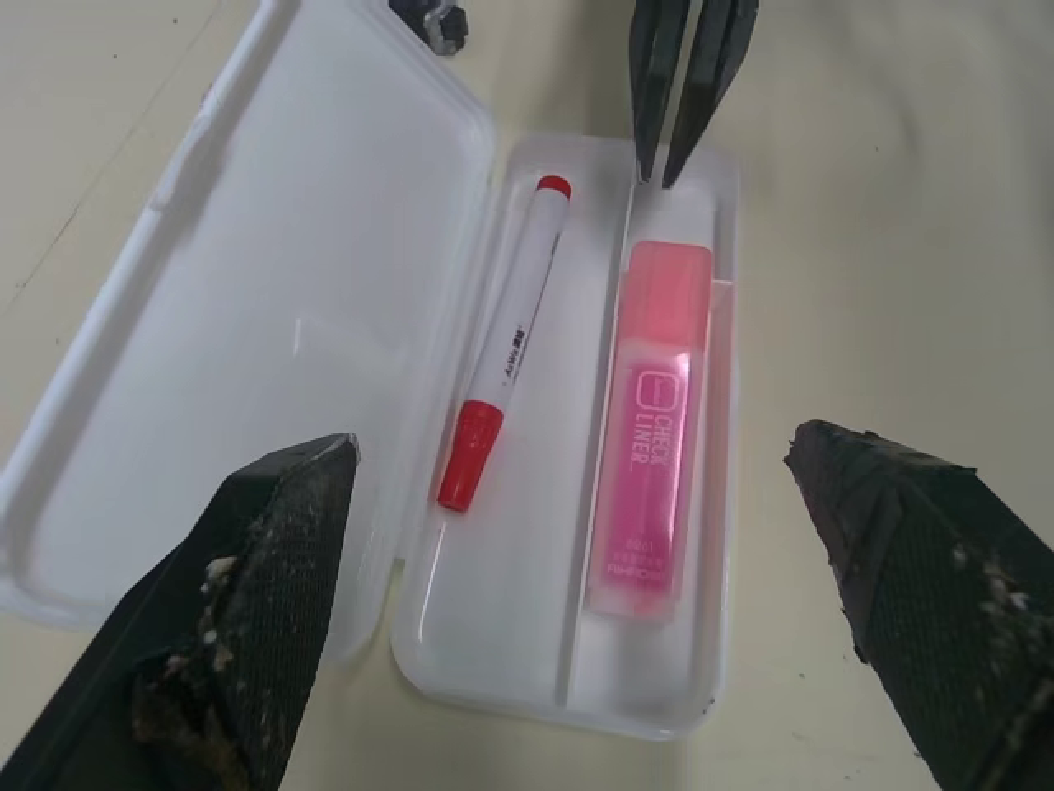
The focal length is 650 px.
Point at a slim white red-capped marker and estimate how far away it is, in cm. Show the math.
Pixel: (499, 363)
Opposite edges: (485, 336), (524, 349)
Apparent span = √((524 − 485)² + (349 − 336)²) = 41 px
True span ≈ 1.4 cm
Distance from the camera = focal length × true span ÷ apparent span = 650 × 1.4 ÷ 41 = 22.2 cm
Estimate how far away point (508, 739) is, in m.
0.169
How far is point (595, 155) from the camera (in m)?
0.257
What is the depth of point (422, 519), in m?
0.194
